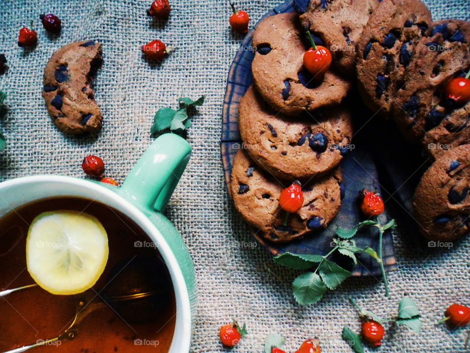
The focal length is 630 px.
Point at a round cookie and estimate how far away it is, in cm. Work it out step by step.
Position in the image: (267, 206)
Opposite edges: (232, 189), (336, 214)
Apparent size = sqrt((336 - 232)^2 + (214 - 189)^2) = 107 px
True size: about 6.4 cm
Depth = focal length * true size / apparent size = 630 * 6.4 / 107 = 37.7 cm
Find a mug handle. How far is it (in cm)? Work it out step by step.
Position in the image: (157, 172)
Opposite edges: (137, 204), (181, 137)
Apparent size = sqrt((181 - 137)^2 + (204 - 137)^2) = 80 px
True size: about 3.8 cm
Depth = focal length * true size / apparent size = 630 * 3.8 / 80 = 29.9 cm
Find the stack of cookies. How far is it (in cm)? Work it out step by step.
Position in the image: (290, 135)
Opposite edges: (288, 240), (290, 13)
Apparent size = sqrt((290 - 288)^2 + (240 - 13)^2) = 227 px
True size: about 13.4 cm
Depth = focal length * true size / apparent size = 630 * 13.4 / 227 = 37.2 cm
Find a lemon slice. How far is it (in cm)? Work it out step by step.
Position in the image: (66, 251)
Opposite edges: (64, 293), (68, 211)
Apparent size = sqrt((68 - 64)^2 + (293 - 211)^2) = 82 px
True size: about 4.0 cm
Depth = focal length * true size / apparent size = 630 * 4.0 / 82 = 30.7 cm
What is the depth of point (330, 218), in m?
0.382
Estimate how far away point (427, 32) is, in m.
0.360
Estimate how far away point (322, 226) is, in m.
0.382
